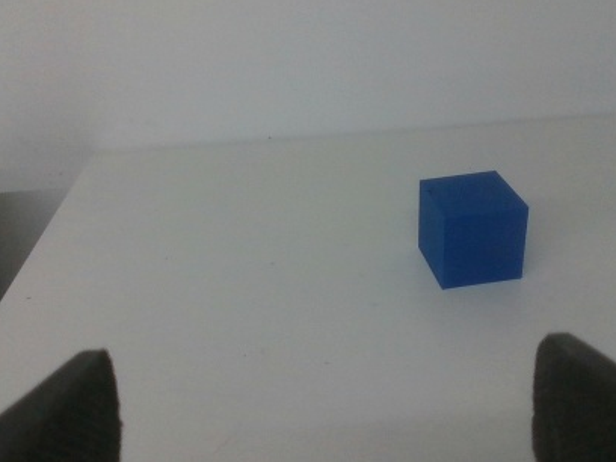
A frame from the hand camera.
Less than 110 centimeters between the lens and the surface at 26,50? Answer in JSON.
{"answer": true}

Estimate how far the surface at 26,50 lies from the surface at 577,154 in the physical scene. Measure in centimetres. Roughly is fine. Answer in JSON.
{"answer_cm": 48}

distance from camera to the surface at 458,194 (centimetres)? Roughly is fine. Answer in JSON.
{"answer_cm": 41}

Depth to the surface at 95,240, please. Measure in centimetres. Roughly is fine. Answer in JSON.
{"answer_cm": 50}

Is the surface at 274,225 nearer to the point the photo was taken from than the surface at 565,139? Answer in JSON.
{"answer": true}

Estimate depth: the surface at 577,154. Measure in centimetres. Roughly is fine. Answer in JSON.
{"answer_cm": 57}

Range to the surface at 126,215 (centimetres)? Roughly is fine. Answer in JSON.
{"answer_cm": 54}

